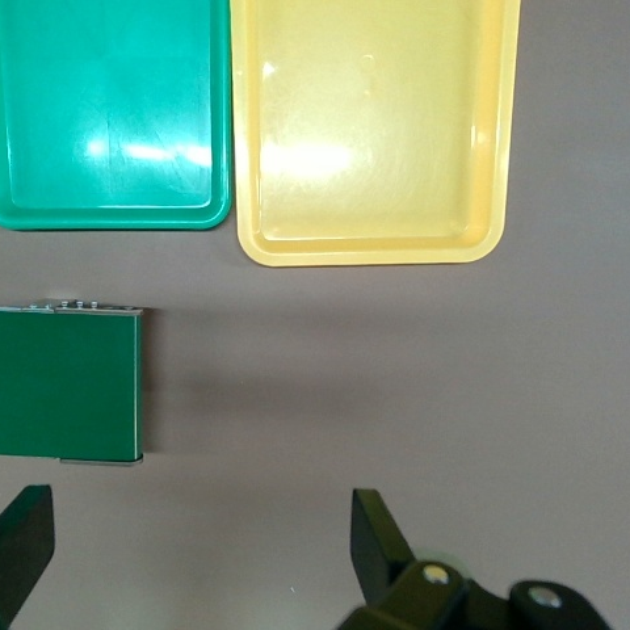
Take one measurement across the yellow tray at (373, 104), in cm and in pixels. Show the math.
Physical size: about 26.5 cm
Edges: (235, 133), (509, 133)
Size in the image = 509 - 235 = 274 px
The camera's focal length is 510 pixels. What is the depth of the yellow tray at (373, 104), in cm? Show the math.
Depth = focal length * physical size / size in the image = 510 * 26.5 / 274 = 49.3 cm
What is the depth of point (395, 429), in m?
0.569
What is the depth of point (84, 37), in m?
0.502
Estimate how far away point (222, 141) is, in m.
0.505
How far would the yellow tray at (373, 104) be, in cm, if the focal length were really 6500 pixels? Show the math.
Depth = focal length * physical size / size in the image = 6500 * 26.5 / 274 = 628.6 cm
